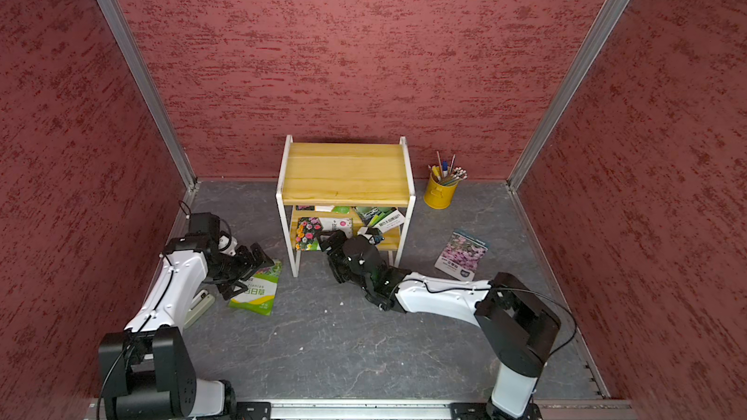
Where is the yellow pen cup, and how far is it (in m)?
(440, 191), 1.088 m
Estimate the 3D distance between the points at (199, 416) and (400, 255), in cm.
55.0
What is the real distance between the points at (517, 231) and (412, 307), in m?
0.66
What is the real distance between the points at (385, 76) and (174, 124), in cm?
67.9
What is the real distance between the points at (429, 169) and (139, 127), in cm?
87.3
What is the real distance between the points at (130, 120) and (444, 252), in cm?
97.3
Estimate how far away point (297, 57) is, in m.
0.91
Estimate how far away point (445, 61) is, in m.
0.92
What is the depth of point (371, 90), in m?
0.99
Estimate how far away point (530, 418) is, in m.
0.76
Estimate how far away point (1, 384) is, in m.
0.57
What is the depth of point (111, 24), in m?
0.83
